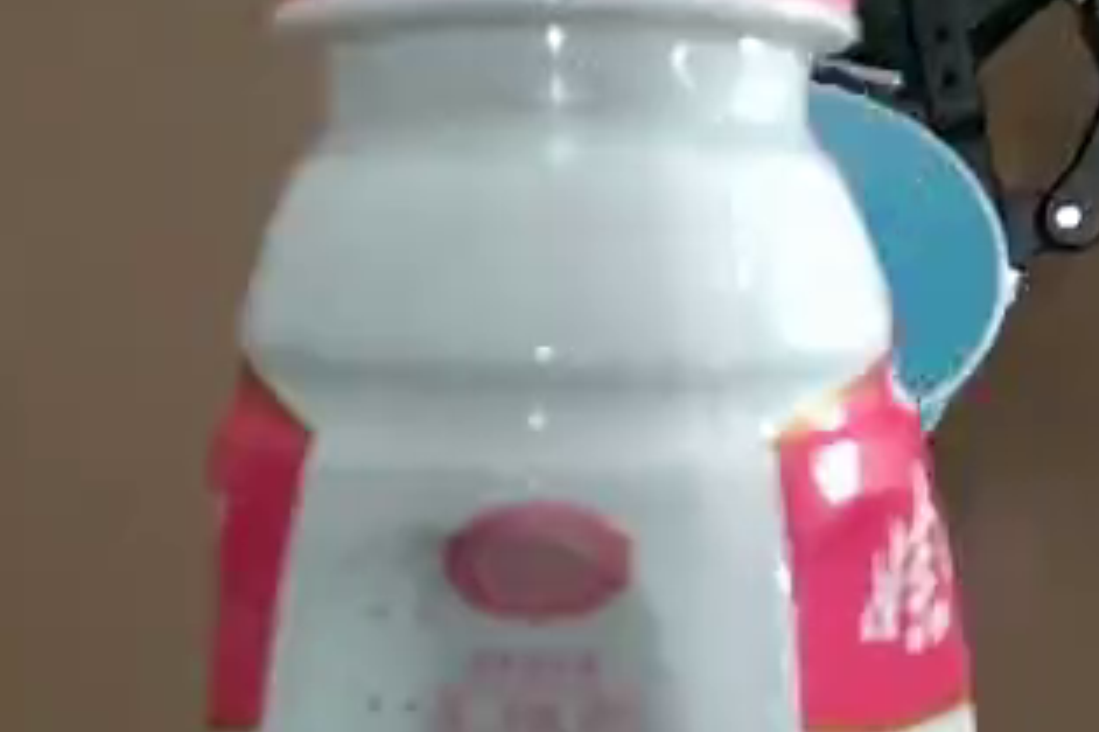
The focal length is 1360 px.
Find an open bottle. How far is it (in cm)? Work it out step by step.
Location: (540, 495)
Opposite edges: (218, 495), (932, 495)
Size in pixels = 932 - 218 = 714 px
Real size: about 4.8 cm
Depth = focal length * real size / size in pixels = 1360 * 4.8 / 714 = 9.1 cm
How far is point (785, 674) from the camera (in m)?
0.085
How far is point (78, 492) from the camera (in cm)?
29.0
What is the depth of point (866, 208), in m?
0.255
